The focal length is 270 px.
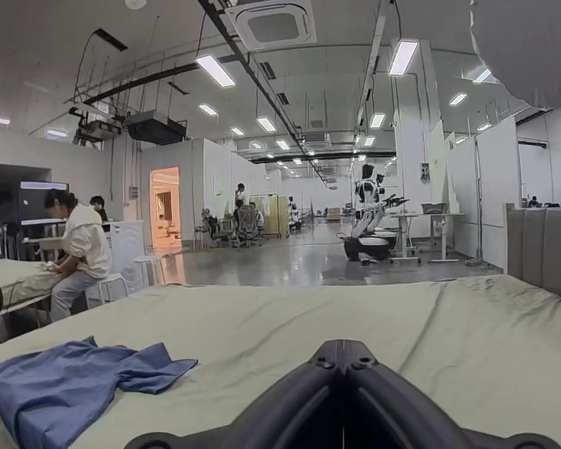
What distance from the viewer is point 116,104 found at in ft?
21.719

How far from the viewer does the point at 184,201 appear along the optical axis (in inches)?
307.33

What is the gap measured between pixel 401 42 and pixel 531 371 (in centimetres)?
454.4

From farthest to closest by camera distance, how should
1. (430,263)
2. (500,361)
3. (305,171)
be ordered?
1. (305,171)
2. (430,263)
3. (500,361)

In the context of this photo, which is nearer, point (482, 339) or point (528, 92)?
point (482, 339)

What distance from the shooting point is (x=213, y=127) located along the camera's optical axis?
30.198ft

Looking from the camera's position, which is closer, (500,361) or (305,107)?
(500,361)

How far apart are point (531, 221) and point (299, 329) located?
1081 mm

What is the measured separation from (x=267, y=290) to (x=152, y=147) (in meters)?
8.270

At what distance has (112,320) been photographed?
95.0 centimetres

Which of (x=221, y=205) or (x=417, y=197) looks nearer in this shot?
(x=417, y=197)

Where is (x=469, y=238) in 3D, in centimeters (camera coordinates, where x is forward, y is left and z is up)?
(335.2, -275.3, -19.8)

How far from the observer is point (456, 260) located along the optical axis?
3.391m

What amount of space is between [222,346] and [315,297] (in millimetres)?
515

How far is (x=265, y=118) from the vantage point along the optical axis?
26.203ft

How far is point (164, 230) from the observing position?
8302 mm

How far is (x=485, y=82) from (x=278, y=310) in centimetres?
979.2

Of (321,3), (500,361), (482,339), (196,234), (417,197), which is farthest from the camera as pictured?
(196,234)

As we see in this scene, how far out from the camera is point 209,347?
2.340 ft

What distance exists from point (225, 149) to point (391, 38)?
5946 mm

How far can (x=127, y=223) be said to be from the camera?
2.860m

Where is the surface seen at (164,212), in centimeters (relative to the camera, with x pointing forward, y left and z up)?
(828.7, 368.1, 39.8)

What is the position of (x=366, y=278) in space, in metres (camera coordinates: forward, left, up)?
(3.226, -1.052, -0.673)
